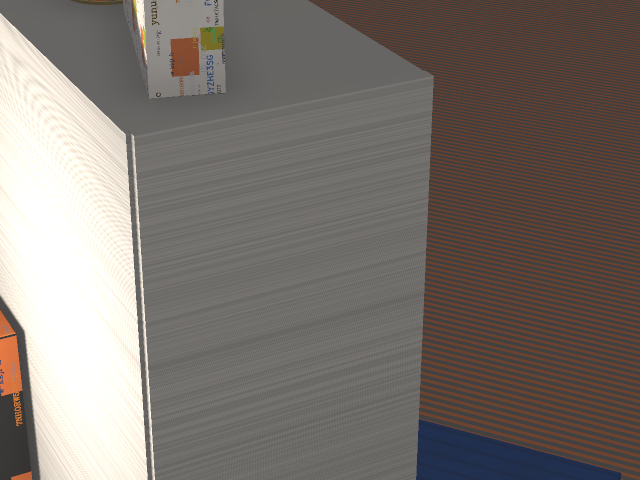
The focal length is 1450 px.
The image puts the spot at pixel <113, 314> at a depth of 1.07 m.
From the viewpoint of this photo, the spot at pixel <315, 294> is 1.08 m away.
Between the spot at pixel <113, 314> and the spot at pixel <433, 365>, the distance is 2.11 m.
Comparing the spot at pixel <581, 166> with the spot at pixel <3, 456>, the nearer to the camera is the spot at pixel <3, 456>.
The depth of the spot at pixel <28, 461> is 1.40 m.
Along the camera's viewing axis, the spot at pixel <433, 365> is 3.13 m out.
